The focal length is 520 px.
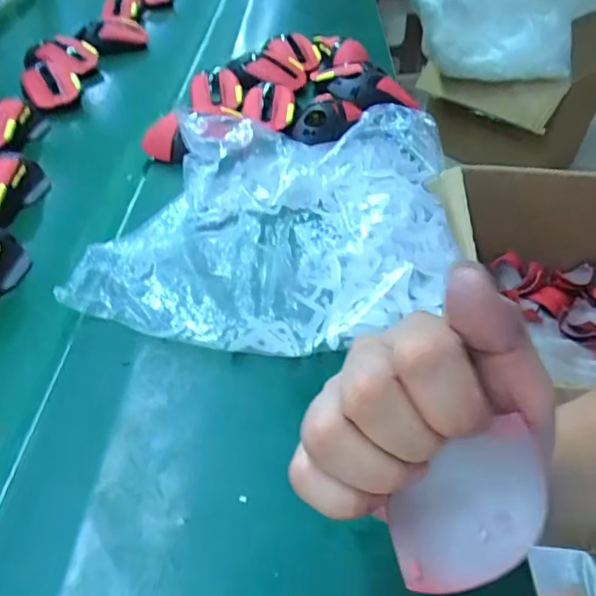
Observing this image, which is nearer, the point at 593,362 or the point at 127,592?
the point at 127,592

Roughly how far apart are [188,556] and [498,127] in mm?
1643

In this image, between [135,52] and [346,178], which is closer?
[346,178]

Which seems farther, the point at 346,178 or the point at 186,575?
the point at 346,178

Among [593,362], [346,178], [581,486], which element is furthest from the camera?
[593,362]

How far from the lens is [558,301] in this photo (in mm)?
767

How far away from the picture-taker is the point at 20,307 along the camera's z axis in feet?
1.392

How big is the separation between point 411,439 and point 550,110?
1.601m

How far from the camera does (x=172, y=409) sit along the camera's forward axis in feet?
1.144

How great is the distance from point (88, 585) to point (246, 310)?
0.209 m

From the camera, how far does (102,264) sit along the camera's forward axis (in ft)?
1.299

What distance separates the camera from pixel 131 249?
1.412 ft

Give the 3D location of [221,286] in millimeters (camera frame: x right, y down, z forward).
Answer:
(-63, -10, 428)

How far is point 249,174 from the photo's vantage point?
0.516m

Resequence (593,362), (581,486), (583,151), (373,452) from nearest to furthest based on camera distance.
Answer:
(373,452) → (581,486) → (593,362) → (583,151)

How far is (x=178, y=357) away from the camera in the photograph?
1.243 ft

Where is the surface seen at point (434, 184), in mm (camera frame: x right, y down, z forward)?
(144, -119, 547)

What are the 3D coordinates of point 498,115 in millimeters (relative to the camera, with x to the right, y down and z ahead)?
(613, -559, 1592)

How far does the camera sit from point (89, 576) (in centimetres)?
27.4

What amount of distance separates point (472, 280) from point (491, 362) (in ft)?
0.109

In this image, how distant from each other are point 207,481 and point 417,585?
0.171m

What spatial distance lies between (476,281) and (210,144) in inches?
14.82

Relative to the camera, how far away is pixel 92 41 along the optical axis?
2.616 ft
